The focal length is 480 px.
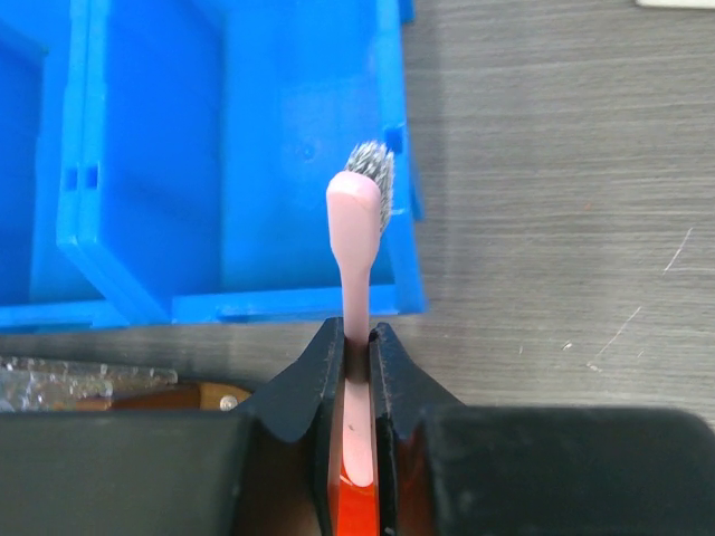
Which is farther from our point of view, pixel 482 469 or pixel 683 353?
pixel 683 353

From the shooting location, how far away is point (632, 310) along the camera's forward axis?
268mm

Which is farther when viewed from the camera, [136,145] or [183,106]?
[183,106]

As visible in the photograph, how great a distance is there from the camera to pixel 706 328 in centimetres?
25.8

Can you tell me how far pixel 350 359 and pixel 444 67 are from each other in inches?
9.80

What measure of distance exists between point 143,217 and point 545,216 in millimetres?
225

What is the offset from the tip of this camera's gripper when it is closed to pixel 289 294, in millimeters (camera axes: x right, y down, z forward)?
(-35, -6, 106)

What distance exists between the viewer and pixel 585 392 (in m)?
0.267

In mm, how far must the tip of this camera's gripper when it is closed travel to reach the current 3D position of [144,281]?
146

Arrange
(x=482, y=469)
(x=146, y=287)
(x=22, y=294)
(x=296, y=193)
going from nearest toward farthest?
(x=482, y=469) → (x=146, y=287) → (x=296, y=193) → (x=22, y=294)

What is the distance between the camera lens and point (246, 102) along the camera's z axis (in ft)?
1.114

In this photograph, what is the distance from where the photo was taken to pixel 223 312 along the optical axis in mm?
262

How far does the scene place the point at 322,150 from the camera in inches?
12.72

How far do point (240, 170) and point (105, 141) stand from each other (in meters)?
0.112

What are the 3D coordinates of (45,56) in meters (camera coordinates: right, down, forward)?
(-0.241, -0.163, 0.375)

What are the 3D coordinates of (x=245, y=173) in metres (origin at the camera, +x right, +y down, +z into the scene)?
(-0.076, -0.064, 0.332)

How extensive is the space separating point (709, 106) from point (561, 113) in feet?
0.268

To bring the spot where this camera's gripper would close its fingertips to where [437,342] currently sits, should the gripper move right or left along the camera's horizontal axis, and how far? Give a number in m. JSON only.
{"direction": "right", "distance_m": 0.049}

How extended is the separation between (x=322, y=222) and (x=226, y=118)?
10.5 centimetres

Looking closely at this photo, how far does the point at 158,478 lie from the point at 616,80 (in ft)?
1.089

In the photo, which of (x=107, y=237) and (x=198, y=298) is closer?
(x=107, y=237)

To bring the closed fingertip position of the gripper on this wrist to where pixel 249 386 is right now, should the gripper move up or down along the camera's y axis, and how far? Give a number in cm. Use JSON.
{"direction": "down", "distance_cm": 5.6}

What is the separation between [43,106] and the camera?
374 millimetres

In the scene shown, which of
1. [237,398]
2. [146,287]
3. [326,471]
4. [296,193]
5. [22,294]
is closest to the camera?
[326,471]

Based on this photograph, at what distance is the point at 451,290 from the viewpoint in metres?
0.291

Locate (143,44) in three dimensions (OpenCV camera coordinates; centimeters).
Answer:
(-11.5, -12.0, 26.1)

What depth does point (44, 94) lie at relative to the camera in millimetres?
375
